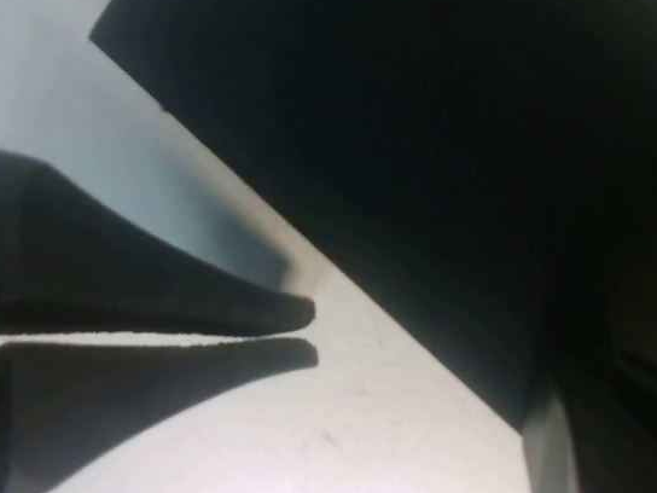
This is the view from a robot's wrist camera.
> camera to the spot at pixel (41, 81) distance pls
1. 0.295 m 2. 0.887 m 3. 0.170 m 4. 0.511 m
3
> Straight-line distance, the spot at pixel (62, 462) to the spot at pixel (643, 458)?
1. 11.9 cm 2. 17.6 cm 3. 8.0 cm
3
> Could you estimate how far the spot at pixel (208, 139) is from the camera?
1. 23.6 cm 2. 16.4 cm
2
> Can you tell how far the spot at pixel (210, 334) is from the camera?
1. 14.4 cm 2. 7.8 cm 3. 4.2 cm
1
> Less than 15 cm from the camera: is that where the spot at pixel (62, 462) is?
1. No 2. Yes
2
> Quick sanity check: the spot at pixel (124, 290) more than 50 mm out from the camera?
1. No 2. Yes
2
